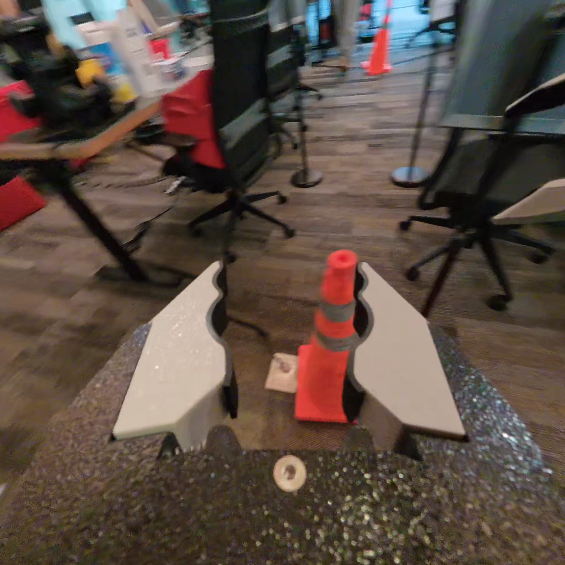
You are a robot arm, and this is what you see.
From where the picture was taken, the spot at pixel (53, 121) is about one thousand twenty millimetres away.
From where the picture was taken, the spot at pixel (222, 256) is about one thousand six hundred twenty-three millimetres away.
From where the picture was taken, the spot at pixel (194, 89) is about one thousand two hundred fifteen millimetres away.
From where the picture was taken, the spot at pixel (230, 143) is about one thousand one hundred seventy-four millimetres away.
From where the picture was taken, the spot at pixel (16, 58) is about eight hundred sixty-two millimetres away.
